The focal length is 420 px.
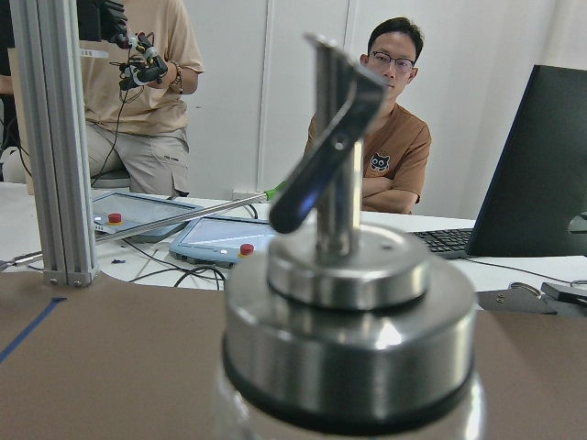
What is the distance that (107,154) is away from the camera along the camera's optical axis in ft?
4.968

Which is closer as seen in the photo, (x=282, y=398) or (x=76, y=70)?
(x=282, y=398)

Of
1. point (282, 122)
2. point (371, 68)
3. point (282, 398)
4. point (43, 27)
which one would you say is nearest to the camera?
point (282, 398)

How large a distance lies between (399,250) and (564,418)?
1.305ft

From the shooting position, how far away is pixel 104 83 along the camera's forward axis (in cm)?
155.4

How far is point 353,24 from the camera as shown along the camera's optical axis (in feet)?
7.285

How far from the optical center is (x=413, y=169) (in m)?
1.457

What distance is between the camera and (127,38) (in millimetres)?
1115

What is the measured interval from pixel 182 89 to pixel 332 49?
1.573 m

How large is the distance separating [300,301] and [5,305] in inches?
20.64

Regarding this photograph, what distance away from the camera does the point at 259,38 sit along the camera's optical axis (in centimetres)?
224.2

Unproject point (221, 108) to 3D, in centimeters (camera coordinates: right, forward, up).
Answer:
(-40.7, 236.3, 61.3)

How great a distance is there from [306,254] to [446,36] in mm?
2429

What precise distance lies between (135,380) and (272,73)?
2094 millimetres

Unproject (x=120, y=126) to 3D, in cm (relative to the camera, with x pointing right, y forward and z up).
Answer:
(-63.0, 153.7, 33.6)

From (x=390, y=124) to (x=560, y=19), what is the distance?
3.621 ft

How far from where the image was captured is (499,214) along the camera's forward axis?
689mm

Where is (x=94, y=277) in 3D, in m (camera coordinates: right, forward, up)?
(-0.281, 0.597, -0.083)

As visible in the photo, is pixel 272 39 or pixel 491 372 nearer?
pixel 491 372

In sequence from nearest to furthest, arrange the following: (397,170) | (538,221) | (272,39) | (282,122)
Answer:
(538,221) → (397,170) → (272,39) → (282,122)

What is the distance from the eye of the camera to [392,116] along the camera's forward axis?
1505mm

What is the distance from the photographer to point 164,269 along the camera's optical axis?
86.9 centimetres

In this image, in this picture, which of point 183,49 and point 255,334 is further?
point 183,49
